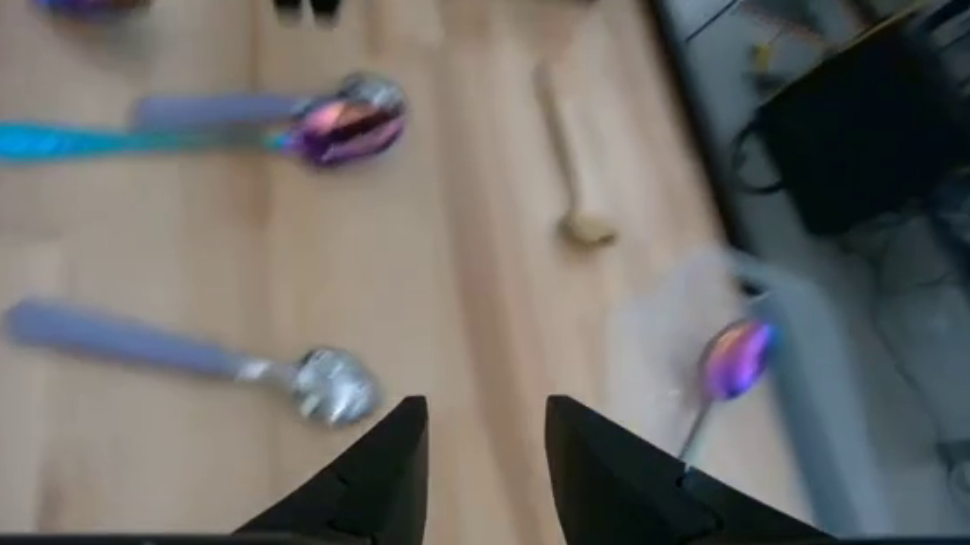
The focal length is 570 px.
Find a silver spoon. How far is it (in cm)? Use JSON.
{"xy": [330, 384], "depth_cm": 28.2}
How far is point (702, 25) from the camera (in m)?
2.145
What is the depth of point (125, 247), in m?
0.265
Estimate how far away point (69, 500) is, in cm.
22.1
